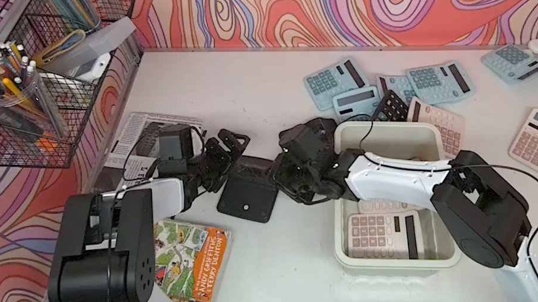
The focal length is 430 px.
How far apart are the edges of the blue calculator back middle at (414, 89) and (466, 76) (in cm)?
14.7
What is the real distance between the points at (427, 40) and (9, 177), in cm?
102.4
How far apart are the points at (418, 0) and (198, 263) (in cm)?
82.1
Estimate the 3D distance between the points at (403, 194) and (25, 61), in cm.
57.2
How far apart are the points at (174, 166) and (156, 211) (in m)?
0.171
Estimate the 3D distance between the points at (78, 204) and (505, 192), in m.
0.521
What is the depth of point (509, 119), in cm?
106.6
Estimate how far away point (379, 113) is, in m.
0.991
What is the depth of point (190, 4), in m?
1.150
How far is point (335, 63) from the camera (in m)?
1.175
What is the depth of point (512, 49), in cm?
121.5
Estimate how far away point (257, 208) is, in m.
0.918
